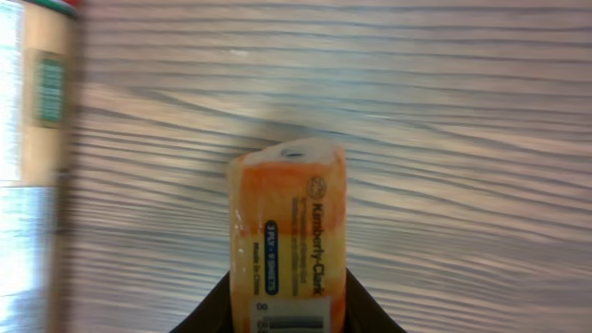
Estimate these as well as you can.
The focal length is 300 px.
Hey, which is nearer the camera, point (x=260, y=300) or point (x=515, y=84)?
That would be point (x=260, y=300).

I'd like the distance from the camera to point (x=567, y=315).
The depth is 16 cm.

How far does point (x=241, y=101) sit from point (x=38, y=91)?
9 cm or so.

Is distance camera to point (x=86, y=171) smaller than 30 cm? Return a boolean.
True

